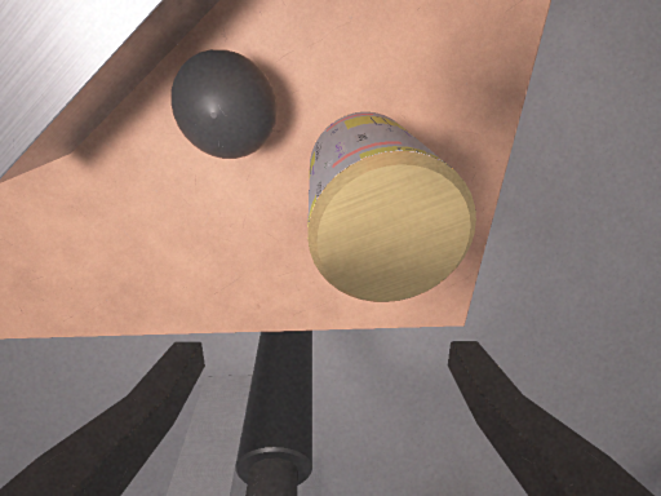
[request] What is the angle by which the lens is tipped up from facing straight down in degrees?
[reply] 30
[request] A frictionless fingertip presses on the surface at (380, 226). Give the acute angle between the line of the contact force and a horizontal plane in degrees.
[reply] 90
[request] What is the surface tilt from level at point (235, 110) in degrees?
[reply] 23
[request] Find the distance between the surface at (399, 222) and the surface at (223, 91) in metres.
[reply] 0.11
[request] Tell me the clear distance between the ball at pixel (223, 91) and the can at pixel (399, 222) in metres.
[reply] 0.03
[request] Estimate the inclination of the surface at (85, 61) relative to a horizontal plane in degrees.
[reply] 0
